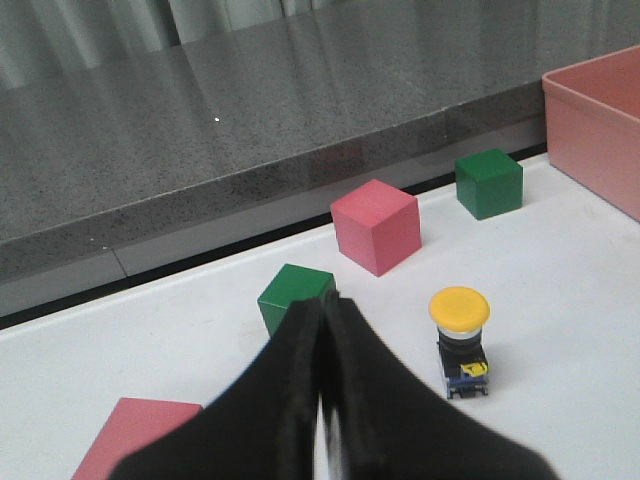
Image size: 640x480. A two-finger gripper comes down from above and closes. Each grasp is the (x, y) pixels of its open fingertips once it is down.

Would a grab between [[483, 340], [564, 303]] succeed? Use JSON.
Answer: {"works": false, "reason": "finger_hits_object"}

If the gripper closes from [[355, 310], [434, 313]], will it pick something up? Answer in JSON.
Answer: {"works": false, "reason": "finger_hits_object"}

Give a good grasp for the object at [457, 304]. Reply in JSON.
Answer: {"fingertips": [[415, 337], [506, 338]]}

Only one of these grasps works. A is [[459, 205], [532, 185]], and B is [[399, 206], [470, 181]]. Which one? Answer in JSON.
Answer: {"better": "A", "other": "finger_hits_object"}

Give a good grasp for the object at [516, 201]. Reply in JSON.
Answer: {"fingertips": [[446, 198], [530, 178]]}

